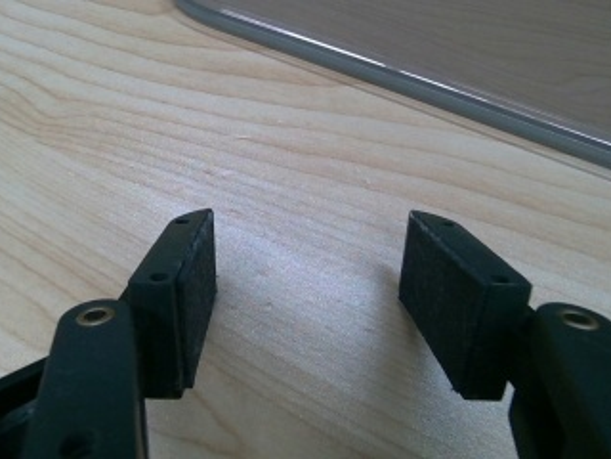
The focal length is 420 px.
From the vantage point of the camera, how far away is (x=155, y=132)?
13.2cm

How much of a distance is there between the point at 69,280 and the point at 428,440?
0.315ft

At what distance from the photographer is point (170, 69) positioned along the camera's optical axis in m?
0.147

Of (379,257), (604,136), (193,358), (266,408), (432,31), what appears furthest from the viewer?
(432,31)

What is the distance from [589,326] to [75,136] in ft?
0.462

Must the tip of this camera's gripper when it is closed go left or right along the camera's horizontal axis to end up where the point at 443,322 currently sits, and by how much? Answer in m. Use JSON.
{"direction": "right", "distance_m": 0.025}

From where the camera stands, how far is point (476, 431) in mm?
95

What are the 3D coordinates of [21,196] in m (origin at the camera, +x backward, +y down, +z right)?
(-0.117, -0.010, -0.084)

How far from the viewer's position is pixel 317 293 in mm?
108

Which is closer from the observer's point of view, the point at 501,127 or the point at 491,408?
the point at 491,408

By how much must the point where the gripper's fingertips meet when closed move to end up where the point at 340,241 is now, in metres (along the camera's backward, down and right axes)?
(-0.004, -0.003, 0.009)

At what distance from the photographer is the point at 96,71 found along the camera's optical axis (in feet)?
0.473

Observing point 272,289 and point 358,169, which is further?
point 358,169

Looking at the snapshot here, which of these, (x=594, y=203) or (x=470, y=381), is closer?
(x=470, y=381)

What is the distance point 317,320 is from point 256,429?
0.029 metres

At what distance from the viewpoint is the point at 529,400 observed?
6.7cm

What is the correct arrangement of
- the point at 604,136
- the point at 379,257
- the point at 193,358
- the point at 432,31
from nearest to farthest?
the point at 193,358 → the point at 379,257 → the point at 604,136 → the point at 432,31

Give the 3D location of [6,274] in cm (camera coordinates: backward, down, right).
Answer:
(-10.5, 1.2, -8.0)

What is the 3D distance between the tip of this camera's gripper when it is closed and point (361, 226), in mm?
18

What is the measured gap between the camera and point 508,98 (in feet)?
0.480

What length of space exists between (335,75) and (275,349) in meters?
0.099

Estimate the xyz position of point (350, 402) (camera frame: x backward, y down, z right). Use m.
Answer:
(-0.096, 0.040, 0.010)

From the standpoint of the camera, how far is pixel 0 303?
10.1 cm

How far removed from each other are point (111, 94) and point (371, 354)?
0.391 ft

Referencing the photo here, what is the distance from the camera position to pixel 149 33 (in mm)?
156

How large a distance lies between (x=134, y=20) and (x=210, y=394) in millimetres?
146

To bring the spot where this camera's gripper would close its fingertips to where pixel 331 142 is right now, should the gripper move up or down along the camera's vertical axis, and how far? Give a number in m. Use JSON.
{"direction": "up", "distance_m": 0.034}
